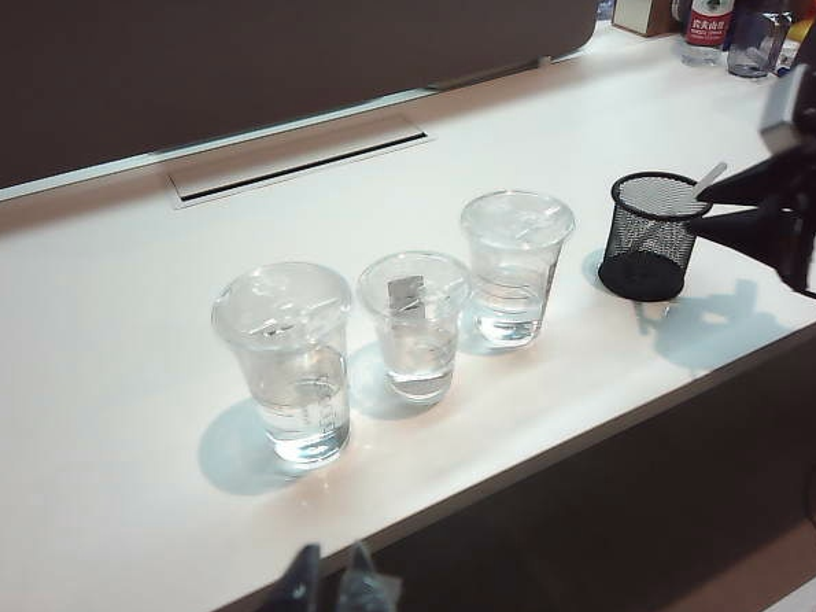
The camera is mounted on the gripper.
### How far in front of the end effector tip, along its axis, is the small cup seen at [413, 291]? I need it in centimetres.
Estimated 37.9 centimetres.

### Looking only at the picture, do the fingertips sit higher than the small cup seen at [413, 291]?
No.

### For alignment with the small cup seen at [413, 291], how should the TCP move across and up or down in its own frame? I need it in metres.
Move 0.020 metres right and 0.140 metres down.

